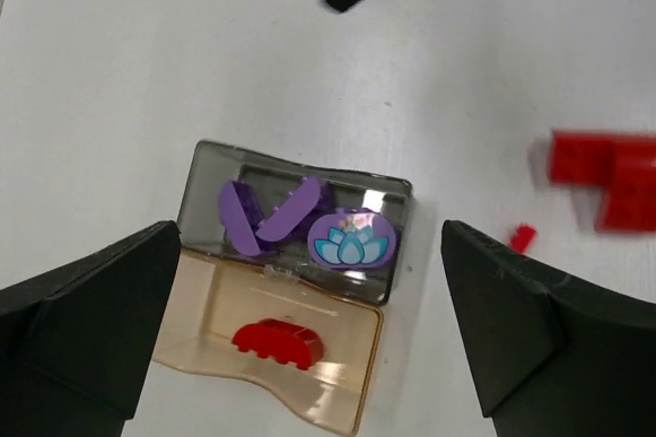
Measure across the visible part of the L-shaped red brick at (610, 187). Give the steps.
Physical size ≈ 6.3 cm
Opposite edges: (608, 231), (614, 132)
Apparent size = √((614 - 608)² + (231 - 132)²) = 99 px
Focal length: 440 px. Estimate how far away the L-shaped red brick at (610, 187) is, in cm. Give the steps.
Depth = focal length × physical size / apparent size = 440 × 6.3 / 99 = 28.0 cm
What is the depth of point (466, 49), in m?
0.340
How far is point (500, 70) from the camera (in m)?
0.331
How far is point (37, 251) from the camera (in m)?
0.432
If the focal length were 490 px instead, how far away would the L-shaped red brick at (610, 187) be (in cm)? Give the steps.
Depth = focal length × physical size / apparent size = 490 × 6.3 / 99 = 31.2 cm
